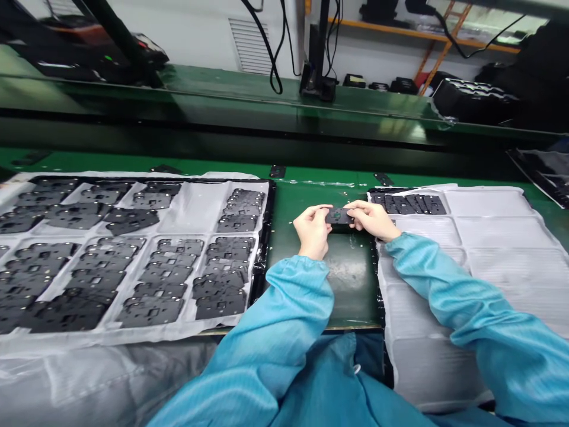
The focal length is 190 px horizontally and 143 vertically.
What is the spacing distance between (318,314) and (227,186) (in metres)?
0.407

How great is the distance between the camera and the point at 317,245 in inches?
12.41

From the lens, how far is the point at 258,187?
1.629ft

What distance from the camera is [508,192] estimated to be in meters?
0.312

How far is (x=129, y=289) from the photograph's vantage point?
1.267 feet

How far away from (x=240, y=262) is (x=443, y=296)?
0.356 m

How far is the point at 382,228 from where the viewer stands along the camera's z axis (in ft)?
1.012

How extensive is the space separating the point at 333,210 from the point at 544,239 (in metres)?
0.454

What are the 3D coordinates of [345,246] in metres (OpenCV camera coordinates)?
(0.130, 0.095, 0.387)

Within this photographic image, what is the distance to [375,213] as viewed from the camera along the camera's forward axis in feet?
1.033

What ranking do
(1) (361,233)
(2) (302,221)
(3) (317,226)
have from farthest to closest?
1. (1) (361,233)
2. (2) (302,221)
3. (3) (317,226)

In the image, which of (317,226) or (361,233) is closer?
(317,226)

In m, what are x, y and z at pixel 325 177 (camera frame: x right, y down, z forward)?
(0.117, -0.139, 0.532)

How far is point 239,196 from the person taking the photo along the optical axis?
0.483 metres

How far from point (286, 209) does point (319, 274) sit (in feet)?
0.734

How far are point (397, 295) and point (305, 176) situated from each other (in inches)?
17.46

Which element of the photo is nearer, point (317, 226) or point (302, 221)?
point (317, 226)

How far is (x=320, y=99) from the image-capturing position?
867mm

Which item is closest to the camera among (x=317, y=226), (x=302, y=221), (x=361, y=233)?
(x=317, y=226)

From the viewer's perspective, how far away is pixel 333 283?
0.348 m

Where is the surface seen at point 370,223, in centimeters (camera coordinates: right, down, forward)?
(15.4, 2.4, 31.2)

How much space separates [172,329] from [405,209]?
1.618ft
